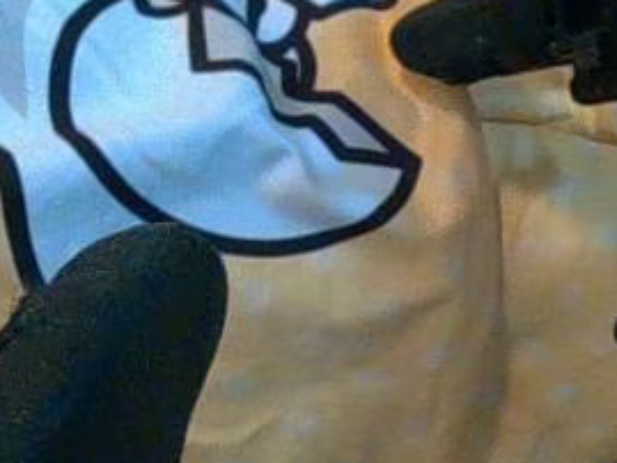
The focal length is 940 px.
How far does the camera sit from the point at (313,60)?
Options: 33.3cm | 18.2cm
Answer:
33.3cm
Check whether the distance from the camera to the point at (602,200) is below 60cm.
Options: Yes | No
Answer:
Yes
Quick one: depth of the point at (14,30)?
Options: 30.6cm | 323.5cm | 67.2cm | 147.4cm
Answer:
30.6cm
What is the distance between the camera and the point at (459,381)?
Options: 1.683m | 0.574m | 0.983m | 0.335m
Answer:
0.335m
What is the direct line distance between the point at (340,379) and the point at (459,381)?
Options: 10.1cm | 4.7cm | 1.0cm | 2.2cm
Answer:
4.7cm
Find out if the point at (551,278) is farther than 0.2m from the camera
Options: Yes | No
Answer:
Yes
